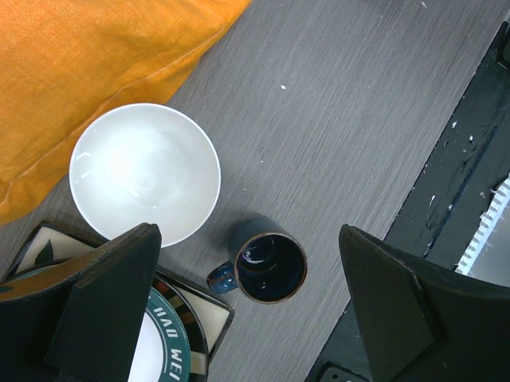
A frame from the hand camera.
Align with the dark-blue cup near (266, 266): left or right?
right
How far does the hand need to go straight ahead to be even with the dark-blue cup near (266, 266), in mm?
66
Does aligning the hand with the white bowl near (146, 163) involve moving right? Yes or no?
no
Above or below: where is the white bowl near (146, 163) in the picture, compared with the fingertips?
above
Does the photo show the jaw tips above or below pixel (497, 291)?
above
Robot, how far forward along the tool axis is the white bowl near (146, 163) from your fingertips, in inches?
5.1
